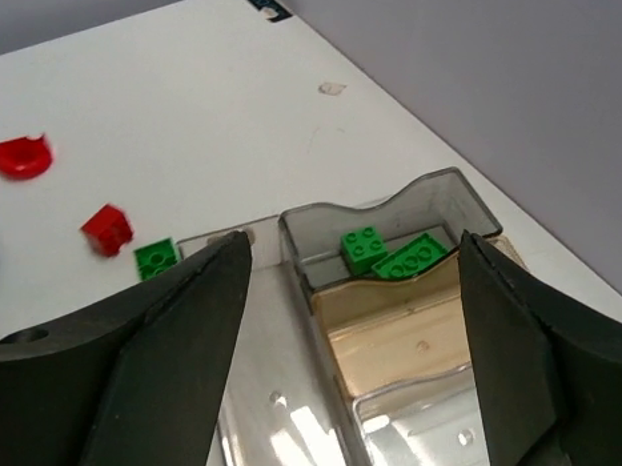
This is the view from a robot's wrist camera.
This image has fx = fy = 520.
If the photo were cut along a vertical line running between the green brick at (157, 256) and the green lego at (362, 245), which piece would hold the green brick at (157, 256), the right or left one? Answer in JSON.
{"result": "left"}

Which direction, right or left, should a viewer glance to move from the green lego at (362, 245) over to the green brick at (157, 256) in this picture? Answer in JSON.
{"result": "left"}

